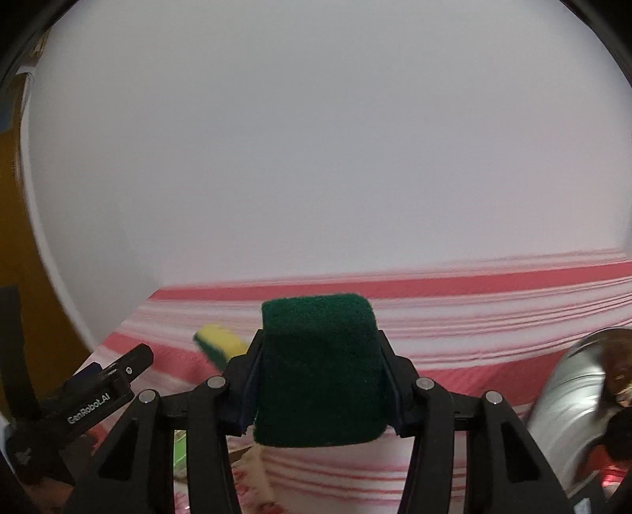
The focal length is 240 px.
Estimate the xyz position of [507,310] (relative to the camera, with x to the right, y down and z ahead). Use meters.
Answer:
(0.229, 0.060, 0.223)

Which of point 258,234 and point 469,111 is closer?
point 469,111

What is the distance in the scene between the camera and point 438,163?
0.29 meters

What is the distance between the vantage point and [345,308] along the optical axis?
10.5cm

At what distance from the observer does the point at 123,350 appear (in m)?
0.29

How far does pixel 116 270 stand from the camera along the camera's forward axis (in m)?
0.52

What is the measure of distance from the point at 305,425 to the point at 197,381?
0.691ft

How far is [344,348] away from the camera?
0.09 metres

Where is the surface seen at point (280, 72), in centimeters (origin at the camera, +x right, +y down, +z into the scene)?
(-5.1, -25.9, 26.9)

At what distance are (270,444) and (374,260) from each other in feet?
1.07

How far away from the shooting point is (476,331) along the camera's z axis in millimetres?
212

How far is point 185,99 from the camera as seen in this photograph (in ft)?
0.98

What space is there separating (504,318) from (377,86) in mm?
327

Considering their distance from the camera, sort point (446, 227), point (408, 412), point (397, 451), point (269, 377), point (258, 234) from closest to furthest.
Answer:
point (408, 412), point (269, 377), point (397, 451), point (446, 227), point (258, 234)

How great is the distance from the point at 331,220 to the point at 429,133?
0.19 meters

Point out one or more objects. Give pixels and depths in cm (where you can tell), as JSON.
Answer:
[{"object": "red-and-white striped cloth", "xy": [474, 316], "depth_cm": 23.2}, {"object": "shiny metal container", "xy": [581, 387]}, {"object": "green-and-yellow sponge", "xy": [320, 368], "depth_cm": 8.9}]

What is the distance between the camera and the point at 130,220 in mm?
432

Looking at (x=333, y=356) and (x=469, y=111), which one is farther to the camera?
(x=469, y=111)
